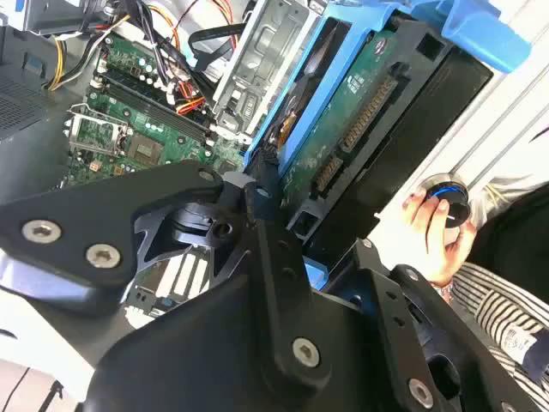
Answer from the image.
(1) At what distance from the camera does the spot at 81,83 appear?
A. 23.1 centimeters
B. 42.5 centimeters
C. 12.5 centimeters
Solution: B
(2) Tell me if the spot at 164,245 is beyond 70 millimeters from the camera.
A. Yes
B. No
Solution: A
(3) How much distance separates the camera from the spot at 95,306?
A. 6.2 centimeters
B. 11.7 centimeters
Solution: A
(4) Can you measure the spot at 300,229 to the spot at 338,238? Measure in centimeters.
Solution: 1.5 centimeters
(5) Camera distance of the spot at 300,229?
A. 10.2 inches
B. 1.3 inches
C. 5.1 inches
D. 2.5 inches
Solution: C
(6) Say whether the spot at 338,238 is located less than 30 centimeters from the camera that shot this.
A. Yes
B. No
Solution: A
